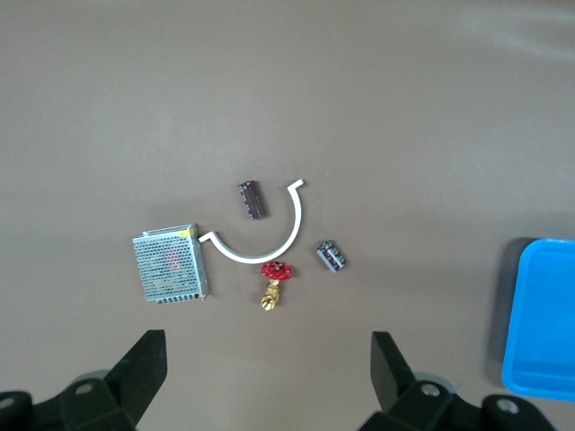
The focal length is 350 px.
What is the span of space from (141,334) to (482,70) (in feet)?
2.42

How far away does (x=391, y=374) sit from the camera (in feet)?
0.39

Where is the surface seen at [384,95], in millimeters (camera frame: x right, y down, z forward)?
(151, -199, 559)

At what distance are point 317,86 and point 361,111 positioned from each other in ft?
0.27

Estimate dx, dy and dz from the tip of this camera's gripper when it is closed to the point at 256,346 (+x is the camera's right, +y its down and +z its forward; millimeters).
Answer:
(-51, 166, 460)

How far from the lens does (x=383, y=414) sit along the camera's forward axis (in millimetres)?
88

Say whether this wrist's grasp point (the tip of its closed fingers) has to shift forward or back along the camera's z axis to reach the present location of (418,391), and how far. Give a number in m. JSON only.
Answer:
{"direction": "back", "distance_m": 0.060}

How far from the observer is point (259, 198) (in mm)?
581

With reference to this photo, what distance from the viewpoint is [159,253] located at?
0.57 metres

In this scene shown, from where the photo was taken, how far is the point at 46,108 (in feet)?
1.96

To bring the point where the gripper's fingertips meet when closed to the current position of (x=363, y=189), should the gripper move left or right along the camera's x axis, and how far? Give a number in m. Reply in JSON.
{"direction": "right", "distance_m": 0.132}

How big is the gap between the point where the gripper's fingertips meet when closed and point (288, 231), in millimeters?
434

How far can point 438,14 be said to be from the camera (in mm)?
539

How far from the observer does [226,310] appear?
620 mm

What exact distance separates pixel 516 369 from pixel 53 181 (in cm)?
86.8

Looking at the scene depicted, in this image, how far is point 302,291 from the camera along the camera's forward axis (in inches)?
23.88

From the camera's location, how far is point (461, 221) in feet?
1.88

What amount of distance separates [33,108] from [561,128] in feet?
2.89

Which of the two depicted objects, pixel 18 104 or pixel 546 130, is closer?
pixel 546 130

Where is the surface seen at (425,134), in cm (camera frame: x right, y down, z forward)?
(21.9, -13.8, 56.2)

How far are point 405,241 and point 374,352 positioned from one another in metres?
0.47

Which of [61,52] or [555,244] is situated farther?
[61,52]

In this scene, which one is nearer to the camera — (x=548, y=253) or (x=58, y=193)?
(x=548, y=253)

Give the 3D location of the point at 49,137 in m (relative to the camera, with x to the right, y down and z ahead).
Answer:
(-0.421, -0.143, 0.604)

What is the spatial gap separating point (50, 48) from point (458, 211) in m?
0.74
